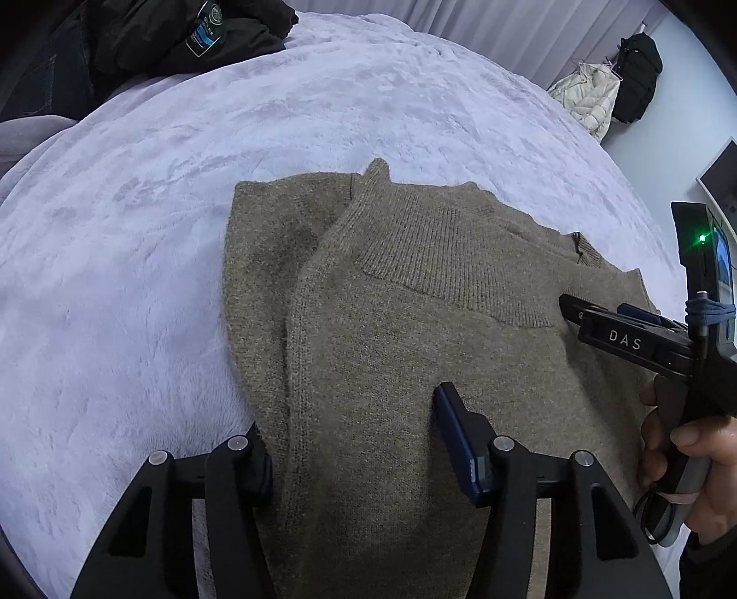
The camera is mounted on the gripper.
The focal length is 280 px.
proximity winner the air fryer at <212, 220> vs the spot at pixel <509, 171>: not in view
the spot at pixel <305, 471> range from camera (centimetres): 7.9
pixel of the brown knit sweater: <392, 322>
